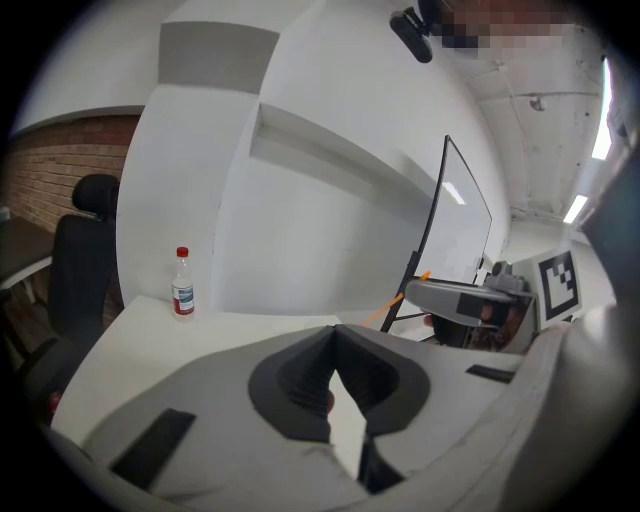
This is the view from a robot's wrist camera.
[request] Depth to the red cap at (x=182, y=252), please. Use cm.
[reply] 29.4
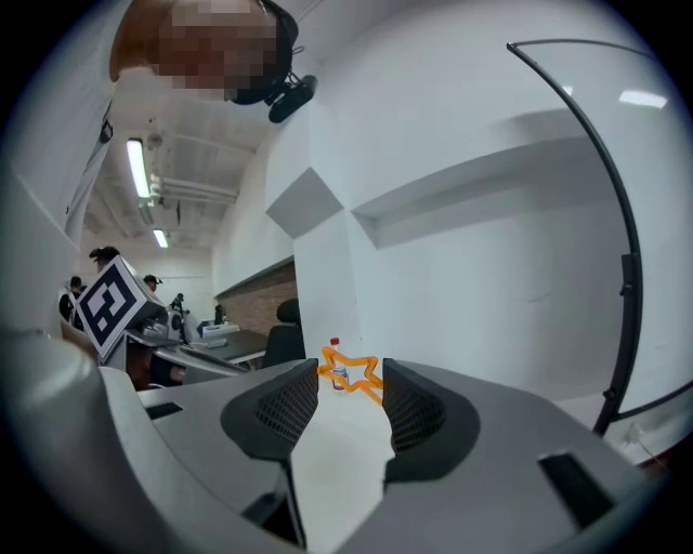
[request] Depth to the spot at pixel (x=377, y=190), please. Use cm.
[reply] 52.4
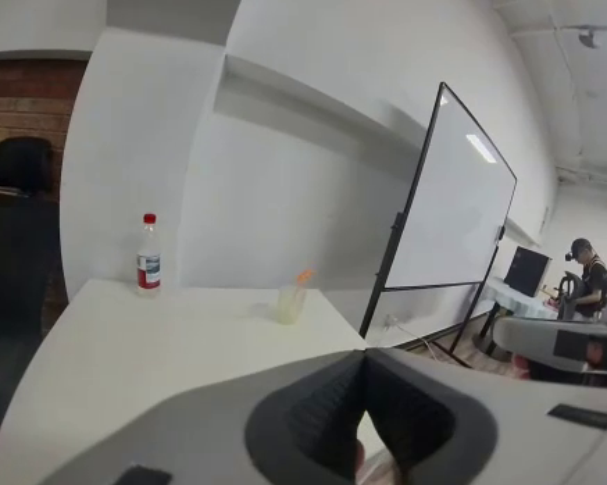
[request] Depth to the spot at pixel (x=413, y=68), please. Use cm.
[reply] 67.6
